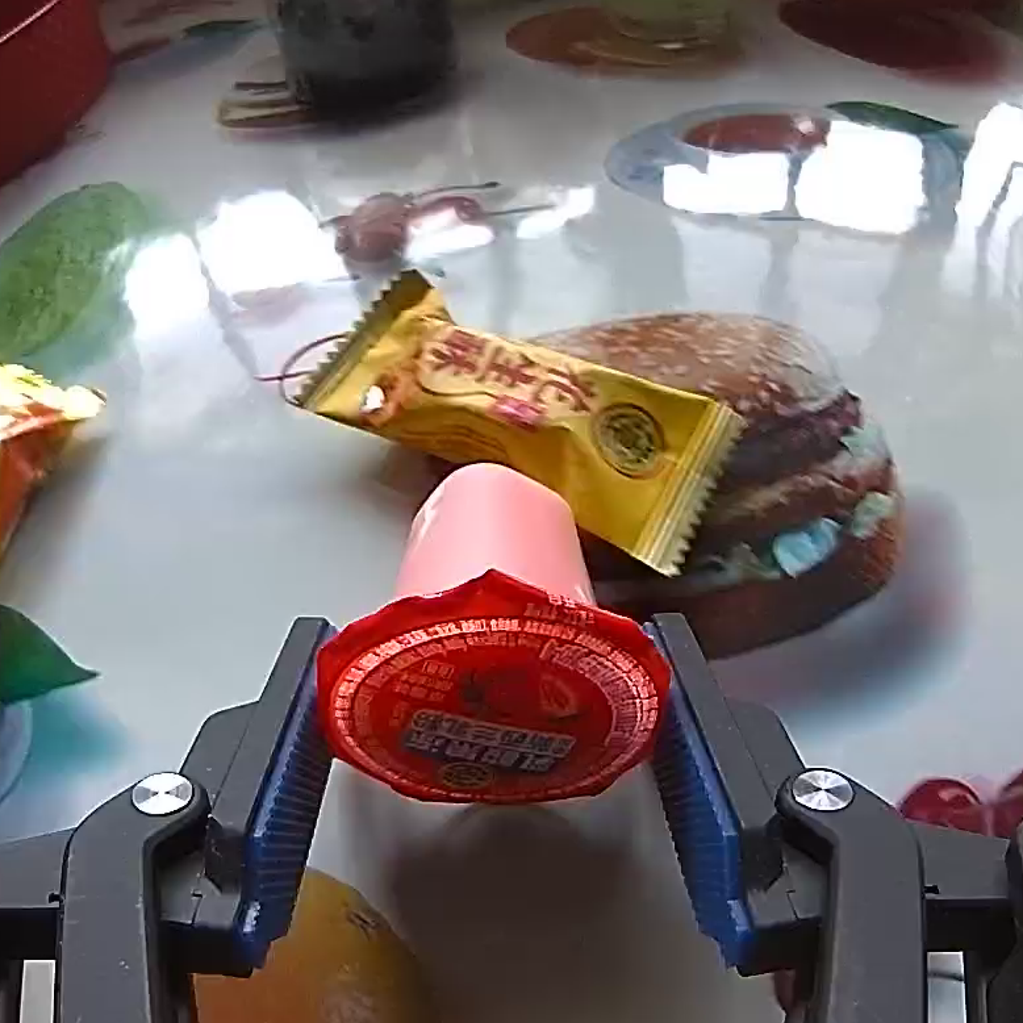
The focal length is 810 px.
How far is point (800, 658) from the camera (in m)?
0.124
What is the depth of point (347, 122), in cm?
26.0
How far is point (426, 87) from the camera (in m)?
0.270
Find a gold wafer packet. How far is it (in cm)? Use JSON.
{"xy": [634, 454], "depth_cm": 14.0}
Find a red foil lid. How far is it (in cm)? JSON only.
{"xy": [488, 685], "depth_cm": 9.9}
